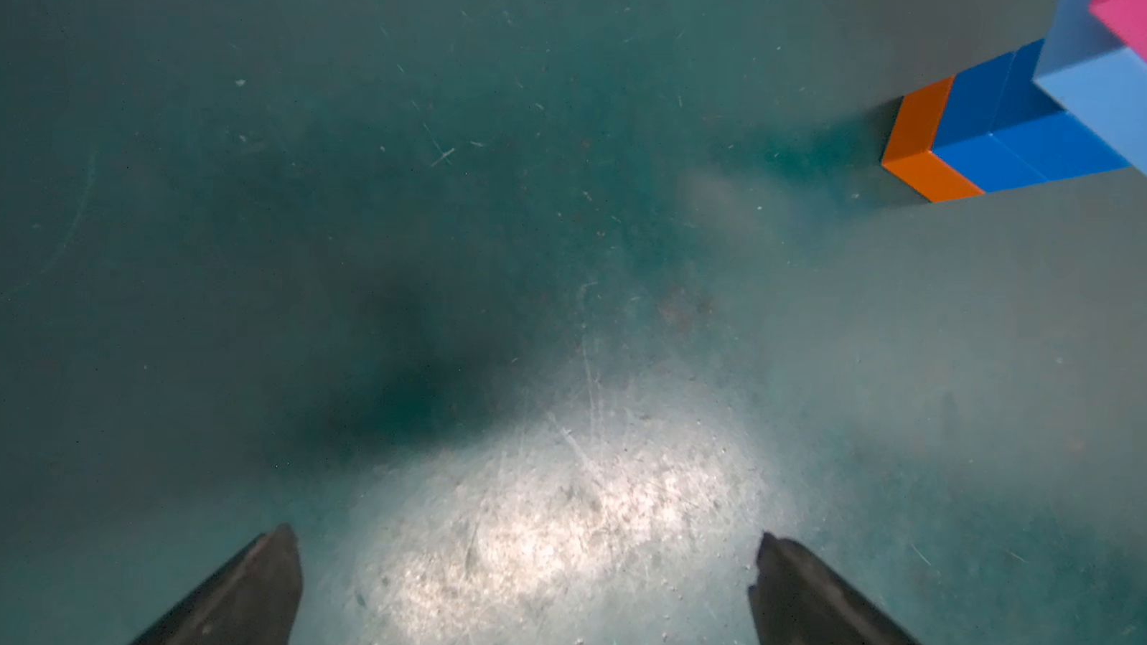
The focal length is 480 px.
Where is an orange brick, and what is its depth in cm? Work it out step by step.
Pixel: (910, 160)
Edges: (911, 93), (938, 201)
Size in pixels = sqrt((938 - 911)**2 + (201 - 93)**2) = 111 px
True size ~ 4.1 cm
Depth = focal length * true size / size in pixels = 480 * 4.1 / 111 = 17.7 cm
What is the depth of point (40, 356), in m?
0.12
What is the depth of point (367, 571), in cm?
14.3
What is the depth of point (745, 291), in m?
0.17
